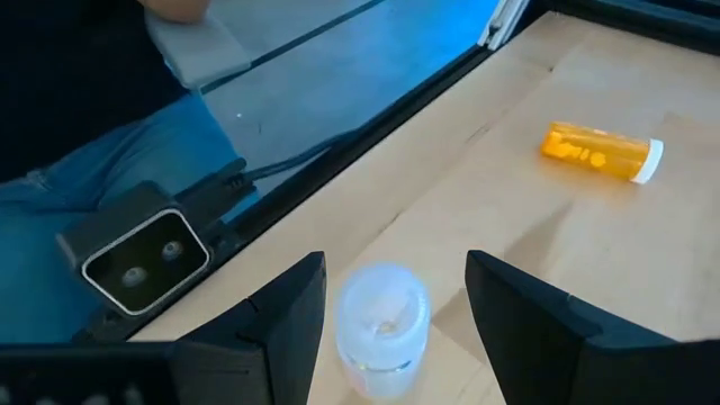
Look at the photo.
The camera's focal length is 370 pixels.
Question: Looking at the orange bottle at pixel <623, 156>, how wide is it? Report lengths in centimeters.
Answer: roughly 2.4 cm

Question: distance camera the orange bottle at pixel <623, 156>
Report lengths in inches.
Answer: roughly 8.6 in

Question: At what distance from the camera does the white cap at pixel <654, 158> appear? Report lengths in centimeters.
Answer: roughly 21.0 cm

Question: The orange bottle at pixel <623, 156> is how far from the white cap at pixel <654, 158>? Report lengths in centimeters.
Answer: roughly 1.5 cm

